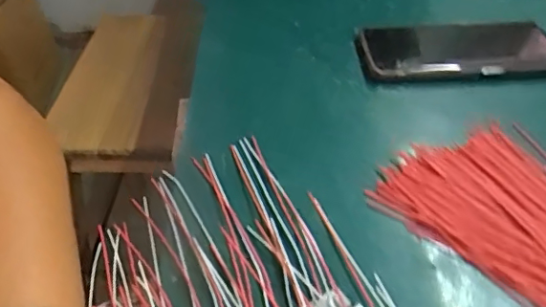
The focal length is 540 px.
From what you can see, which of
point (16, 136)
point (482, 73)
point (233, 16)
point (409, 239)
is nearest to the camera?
point (16, 136)

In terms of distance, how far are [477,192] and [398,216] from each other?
0.054m

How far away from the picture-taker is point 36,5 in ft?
5.005

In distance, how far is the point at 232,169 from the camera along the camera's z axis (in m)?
0.390

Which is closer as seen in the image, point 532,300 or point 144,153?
point 532,300

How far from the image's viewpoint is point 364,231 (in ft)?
1.185

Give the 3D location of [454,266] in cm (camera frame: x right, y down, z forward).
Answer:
(10.9, 6.8, 33.3)

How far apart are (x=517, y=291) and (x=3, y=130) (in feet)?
1.017

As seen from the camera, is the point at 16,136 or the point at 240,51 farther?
the point at 240,51

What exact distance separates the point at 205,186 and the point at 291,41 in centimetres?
18.6

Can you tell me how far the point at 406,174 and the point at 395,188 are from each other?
1.4 cm

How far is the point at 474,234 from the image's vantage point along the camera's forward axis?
1.126 ft

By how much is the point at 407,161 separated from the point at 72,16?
1.563 m

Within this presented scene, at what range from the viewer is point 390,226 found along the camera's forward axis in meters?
0.360

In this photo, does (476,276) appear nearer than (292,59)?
Yes

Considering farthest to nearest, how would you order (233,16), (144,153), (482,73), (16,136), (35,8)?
1. (35,8)
2. (144,153)
3. (233,16)
4. (482,73)
5. (16,136)

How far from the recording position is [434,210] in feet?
1.174

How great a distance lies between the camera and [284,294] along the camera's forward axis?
0.320 m

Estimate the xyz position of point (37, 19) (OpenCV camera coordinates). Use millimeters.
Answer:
(-664, -377, 1511)

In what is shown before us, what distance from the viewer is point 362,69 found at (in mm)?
477

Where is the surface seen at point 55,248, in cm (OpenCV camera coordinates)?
(-11.2, 4.9, 27.3)

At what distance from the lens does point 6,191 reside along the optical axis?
274 millimetres

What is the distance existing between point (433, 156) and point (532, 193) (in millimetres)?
67
